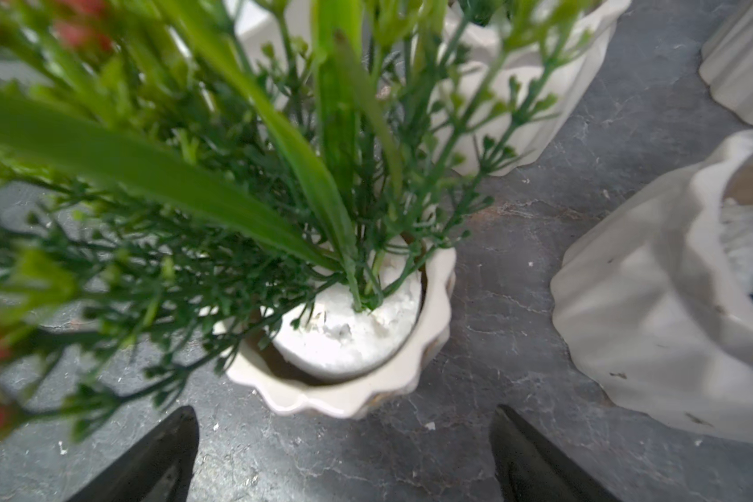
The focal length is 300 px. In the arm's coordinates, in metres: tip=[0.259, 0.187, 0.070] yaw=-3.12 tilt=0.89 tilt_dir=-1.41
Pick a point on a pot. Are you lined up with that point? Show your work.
Pot: pixel (665, 331)
Where the gripper would land if lowered vertically: (367, 420)
Error right in the image ≈ 0.100 m
Error up in the image ≈ 0.027 m
Image right, in the arm's axes = (cos(yaw), sin(yaw)) = (cos(-3.12), sin(-3.12)) = (-1.000, -0.022)
Image up, in the arm's axes = (-sin(yaw), cos(yaw)) = (0.022, -1.000)
Move = error right × image right + error up × image up = 0.100 × (-1.000, -0.022) + 0.027 × (0.022, -1.000) = (-0.099, -0.029) m
Target = tip + move = (0.259, 0.187) + (-0.099, -0.029) = (0.160, 0.158) m
Length of the move = √((-0.099)² + (-0.029)²) = 0.103 m
Lined up (within 0.02 m)? 0.103 ≥ 0.02, so no
